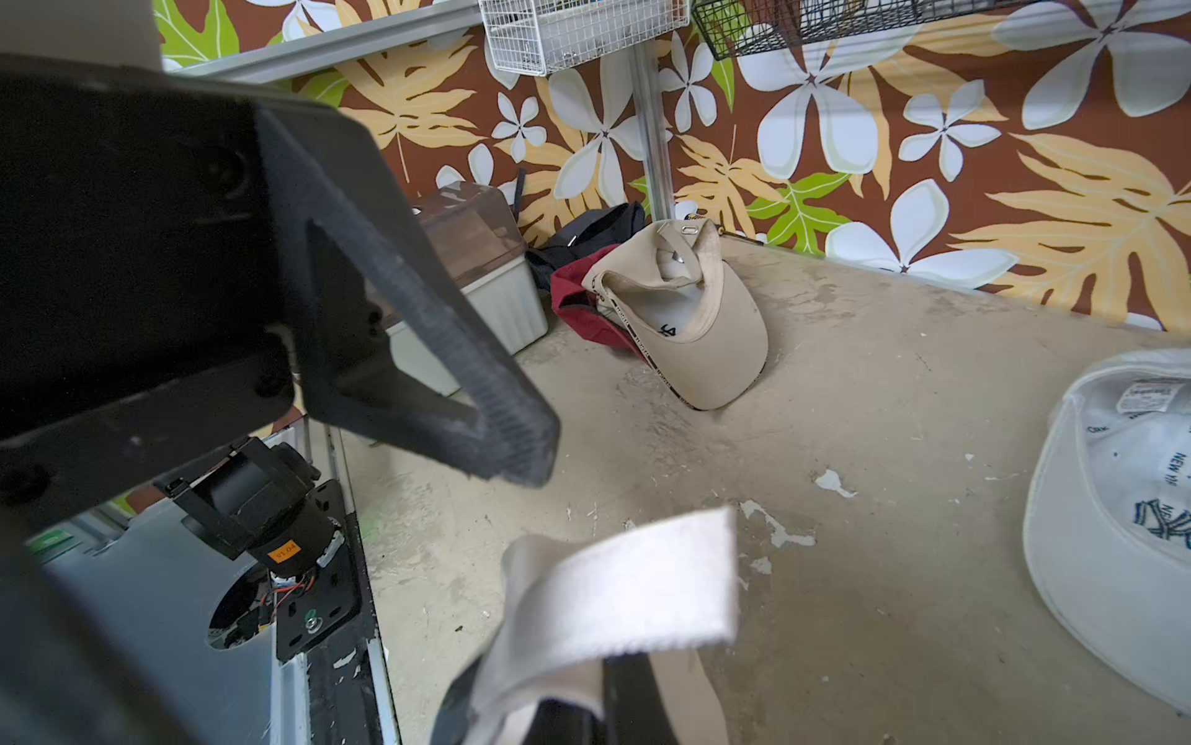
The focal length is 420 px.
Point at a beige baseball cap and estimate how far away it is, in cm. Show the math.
Location: (672, 290)
Edge pixels: (633, 236), (752, 382)
Size in pixels = √((752 − 633)² + (382 − 236)²) = 188 px
Real size ≈ 21.8 cm
Distance from the camera = focal length × real size / size in pixels = 420 × 21.8 / 188 = 48.7 cm
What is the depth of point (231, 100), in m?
0.074
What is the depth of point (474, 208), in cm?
54.1
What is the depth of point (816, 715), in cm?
25.6
